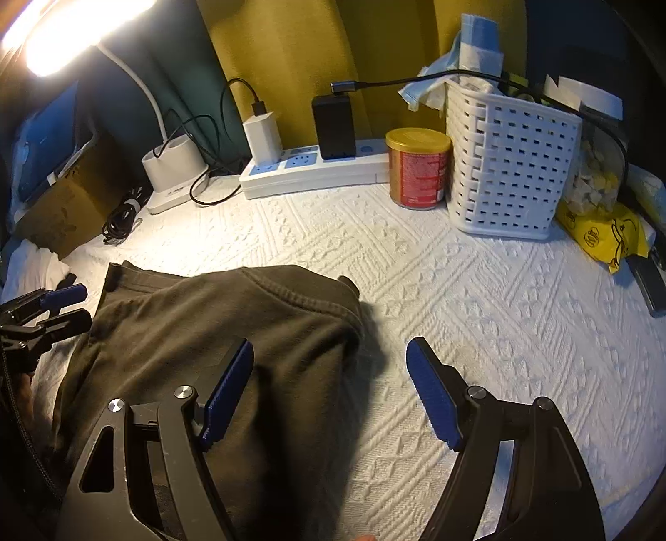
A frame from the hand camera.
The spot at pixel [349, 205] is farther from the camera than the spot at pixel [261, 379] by 118 millimeters.
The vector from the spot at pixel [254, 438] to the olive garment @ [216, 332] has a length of 61 millimeters.
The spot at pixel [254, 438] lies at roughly 98 millimeters from the camera.
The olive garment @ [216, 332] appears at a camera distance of 131 millimeters.
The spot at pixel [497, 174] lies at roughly 140 millimeters from the camera.
